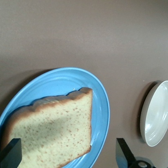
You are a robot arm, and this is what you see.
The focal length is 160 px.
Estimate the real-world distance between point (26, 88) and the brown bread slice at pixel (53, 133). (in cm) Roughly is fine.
Approximately 8 centimetres
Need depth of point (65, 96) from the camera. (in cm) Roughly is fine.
Approximately 24 centimetres
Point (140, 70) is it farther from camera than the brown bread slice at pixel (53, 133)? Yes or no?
Yes
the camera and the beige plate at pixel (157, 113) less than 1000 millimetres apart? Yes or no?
Yes
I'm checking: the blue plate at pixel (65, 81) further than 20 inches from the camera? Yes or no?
No
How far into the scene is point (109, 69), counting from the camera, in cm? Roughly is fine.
Approximately 32 centimetres
